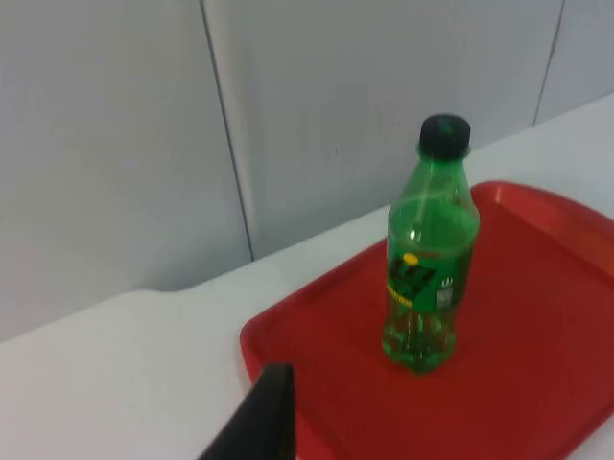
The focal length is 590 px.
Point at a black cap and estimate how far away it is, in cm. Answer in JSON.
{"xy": [444, 133], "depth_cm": 35.2}
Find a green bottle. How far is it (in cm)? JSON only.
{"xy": [434, 219], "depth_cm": 38.8}
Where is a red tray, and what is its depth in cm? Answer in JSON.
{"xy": [525, 387], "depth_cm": 49.6}
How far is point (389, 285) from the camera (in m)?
0.451
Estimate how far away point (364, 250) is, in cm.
60.2
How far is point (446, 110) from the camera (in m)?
0.665
